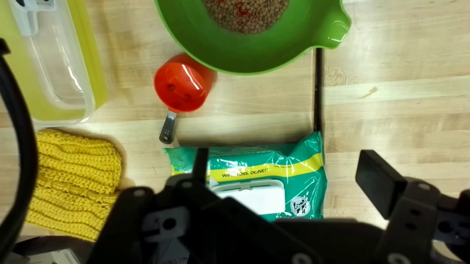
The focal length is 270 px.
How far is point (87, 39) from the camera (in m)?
0.357
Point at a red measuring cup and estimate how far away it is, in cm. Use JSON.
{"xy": [182, 86], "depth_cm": 38.2}
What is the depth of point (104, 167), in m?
0.440
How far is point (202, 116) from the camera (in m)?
0.409
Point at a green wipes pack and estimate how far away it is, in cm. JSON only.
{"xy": [249, 165], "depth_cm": 38.0}
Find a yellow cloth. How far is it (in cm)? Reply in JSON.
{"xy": [76, 175], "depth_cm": 44.6}
